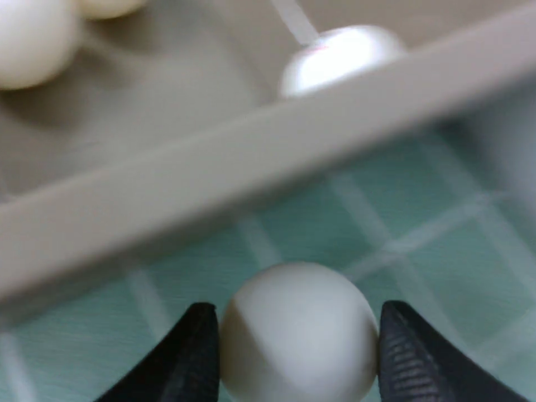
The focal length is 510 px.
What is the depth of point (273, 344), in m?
0.104
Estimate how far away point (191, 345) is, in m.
0.094
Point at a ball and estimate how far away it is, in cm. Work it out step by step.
Location: (298, 322)
Edge pixels: (220, 332), (377, 332)
Apparent span = 377 - 220 = 157 px
Actual span ~ 3.4 cm
Distance = focal length * actual span / apparent span = 510 * 3.4 / 157 = 11.0 cm
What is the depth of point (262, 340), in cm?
10.5
